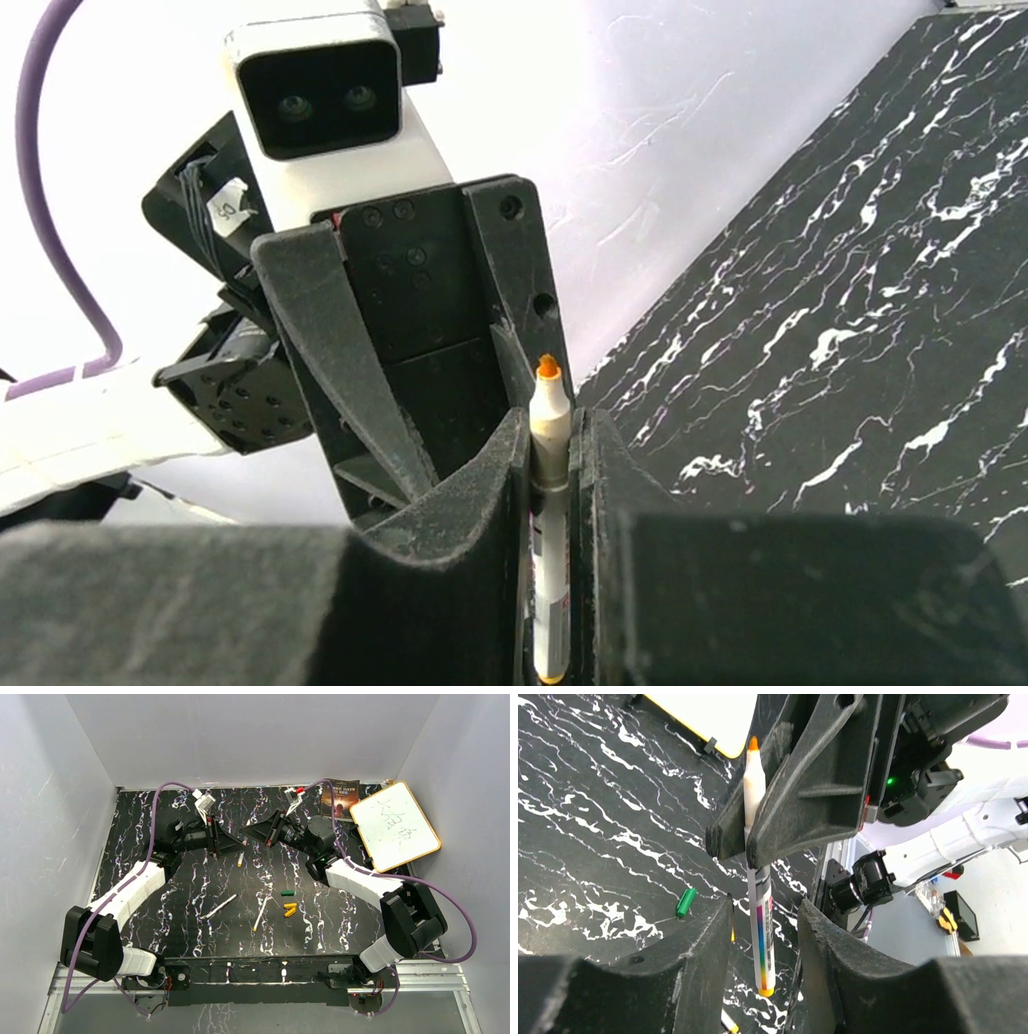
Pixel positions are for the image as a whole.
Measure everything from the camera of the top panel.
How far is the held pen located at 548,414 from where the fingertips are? 0.029 m
